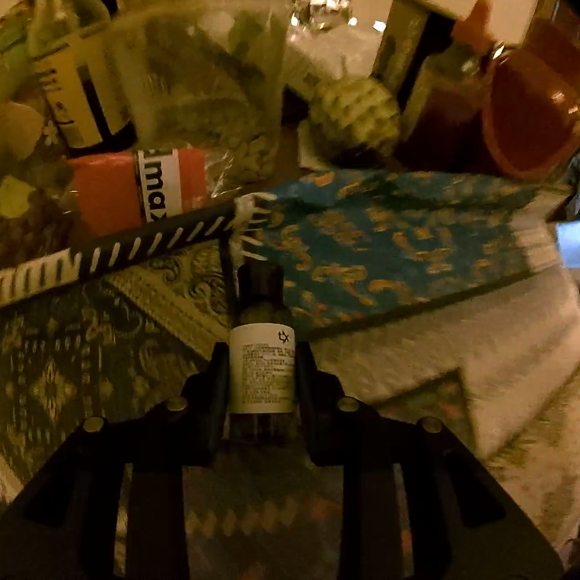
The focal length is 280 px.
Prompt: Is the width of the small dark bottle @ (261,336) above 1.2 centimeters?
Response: Yep.

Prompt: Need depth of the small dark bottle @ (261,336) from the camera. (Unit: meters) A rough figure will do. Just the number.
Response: 0.11

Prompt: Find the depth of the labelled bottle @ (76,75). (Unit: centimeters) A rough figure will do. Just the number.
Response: 12

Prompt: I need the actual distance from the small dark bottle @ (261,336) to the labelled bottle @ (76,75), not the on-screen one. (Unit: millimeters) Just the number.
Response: 205

